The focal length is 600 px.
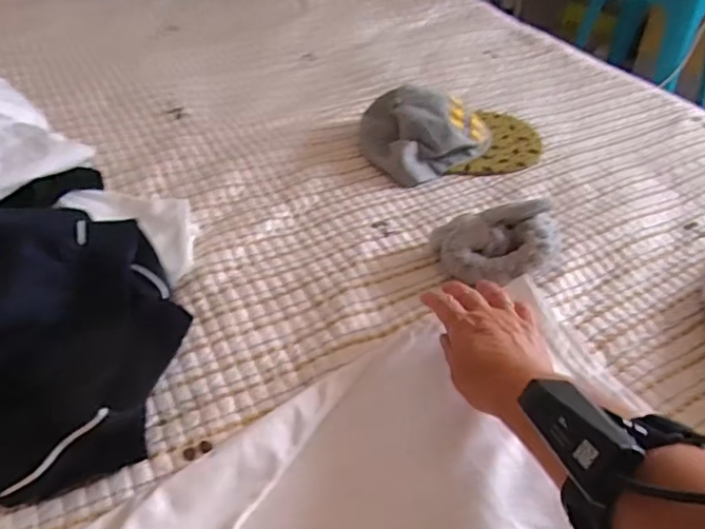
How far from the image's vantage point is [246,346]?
0.528 meters

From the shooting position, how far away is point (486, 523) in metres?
0.388

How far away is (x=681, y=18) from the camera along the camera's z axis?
171.3 cm

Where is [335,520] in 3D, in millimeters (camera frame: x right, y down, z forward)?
(-11, 169, 392)

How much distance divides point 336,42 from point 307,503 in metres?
0.940

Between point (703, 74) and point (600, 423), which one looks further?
point (703, 74)

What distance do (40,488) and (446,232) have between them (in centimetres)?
40.9

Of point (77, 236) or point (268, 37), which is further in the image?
point (268, 37)

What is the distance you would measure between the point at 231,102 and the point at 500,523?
2.455ft

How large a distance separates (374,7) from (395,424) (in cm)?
109.6

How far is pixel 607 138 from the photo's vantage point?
858 millimetres

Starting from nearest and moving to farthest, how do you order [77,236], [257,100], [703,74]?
[77,236] < [257,100] < [703,74]

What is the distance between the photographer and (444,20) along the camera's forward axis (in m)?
1.259

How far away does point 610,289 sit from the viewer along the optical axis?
0.598 m

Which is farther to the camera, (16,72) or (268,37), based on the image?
(268,37)

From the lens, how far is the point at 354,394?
0.473m

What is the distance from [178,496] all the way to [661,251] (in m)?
0.545

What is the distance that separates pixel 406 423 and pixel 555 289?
0.761ft

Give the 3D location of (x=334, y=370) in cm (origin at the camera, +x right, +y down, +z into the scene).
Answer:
(-1.5, 9.0, 50.5)

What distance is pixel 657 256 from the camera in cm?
63.7

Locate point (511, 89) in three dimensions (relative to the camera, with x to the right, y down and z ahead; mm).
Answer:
(268, -295, 993)

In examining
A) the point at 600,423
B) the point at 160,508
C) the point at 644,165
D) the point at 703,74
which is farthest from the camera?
the point at 703,74

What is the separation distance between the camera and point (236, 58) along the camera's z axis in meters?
1.070
